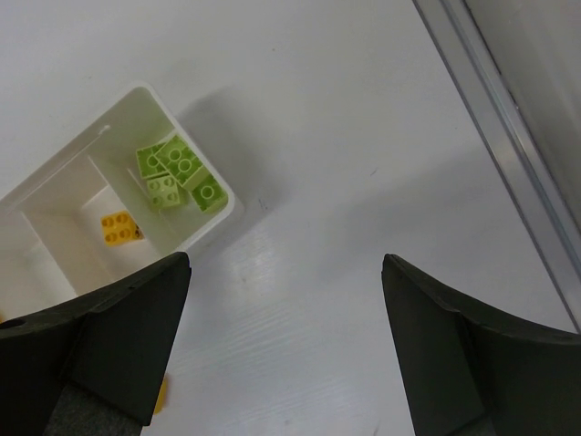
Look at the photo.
1. Which is nearer to the camera, would you say: the spot at 238,146 or the spot at 108,382?
The spot at 108,382.
2. Pick the farther one: the spot at 205,261 or the spot at 69,355.
The spot at 205,261.
3. What is the distance between the camera and the spot at 505,148, in centimeters?
35.6 cm.
4. is the camera less than 20 cm away from the spot at 303,169
No.
